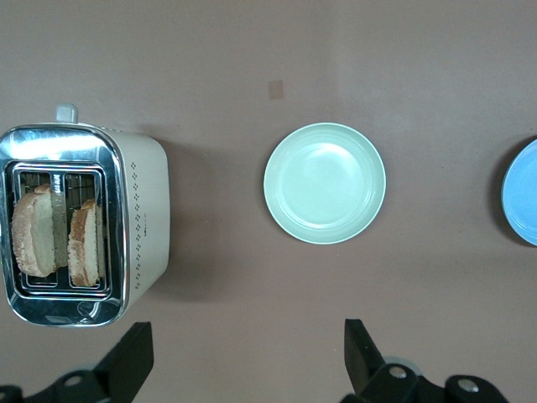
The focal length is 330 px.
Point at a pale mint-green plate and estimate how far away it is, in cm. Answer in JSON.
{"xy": [325, 175], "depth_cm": 54.5}
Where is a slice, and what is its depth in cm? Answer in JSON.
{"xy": [32, 237], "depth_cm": 34.3}
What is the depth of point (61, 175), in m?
0.373
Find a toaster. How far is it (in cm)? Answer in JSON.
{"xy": [116, 168], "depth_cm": 37.4}
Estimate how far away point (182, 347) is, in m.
0.601
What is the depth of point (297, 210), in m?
0.552
